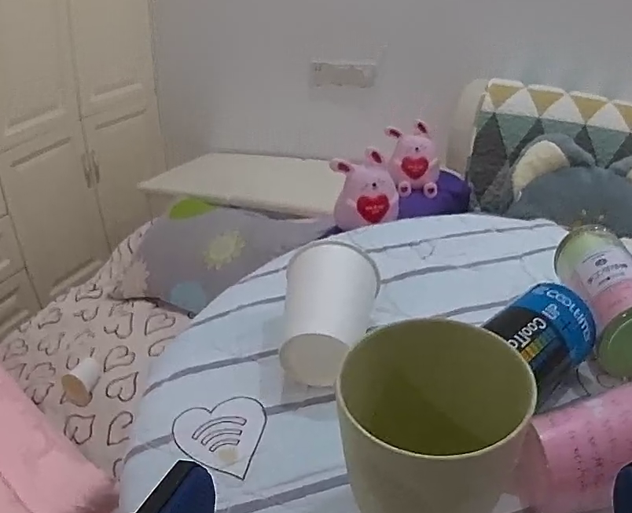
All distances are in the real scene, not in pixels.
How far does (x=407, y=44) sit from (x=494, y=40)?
254mm

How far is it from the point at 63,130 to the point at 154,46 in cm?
51.9

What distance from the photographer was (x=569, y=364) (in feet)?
0.858

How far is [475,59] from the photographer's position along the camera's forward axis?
1196 mm

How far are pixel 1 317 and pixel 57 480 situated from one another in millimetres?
1297

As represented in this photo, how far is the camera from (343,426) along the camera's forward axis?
0.167 metres

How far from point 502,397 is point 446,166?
40.99 inches

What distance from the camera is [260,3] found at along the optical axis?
4.899 ft

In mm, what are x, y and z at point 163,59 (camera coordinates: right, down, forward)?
(-658, -825, 1843)

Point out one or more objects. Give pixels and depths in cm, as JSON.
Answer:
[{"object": "white paper cup", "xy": [323, 311], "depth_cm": 30.6}, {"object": "pink cup", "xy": [593, 449], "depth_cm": 18.5}, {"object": "pale green cup", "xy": [434, 437], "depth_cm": 22.4}]

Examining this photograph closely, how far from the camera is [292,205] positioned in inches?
50.20

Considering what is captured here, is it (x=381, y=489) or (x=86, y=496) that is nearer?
(x=381, y=489)

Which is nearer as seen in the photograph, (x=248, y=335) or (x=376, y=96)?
(x=248, y=335)

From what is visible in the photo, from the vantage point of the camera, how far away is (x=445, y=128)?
132.8 cm

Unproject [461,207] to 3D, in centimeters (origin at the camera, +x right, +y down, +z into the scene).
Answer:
(32.6, -11.7, 106.3)

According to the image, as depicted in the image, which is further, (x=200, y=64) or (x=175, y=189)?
(x=200, y=64)

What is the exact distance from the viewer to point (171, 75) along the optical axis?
185.8cm

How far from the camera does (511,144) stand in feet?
3.398
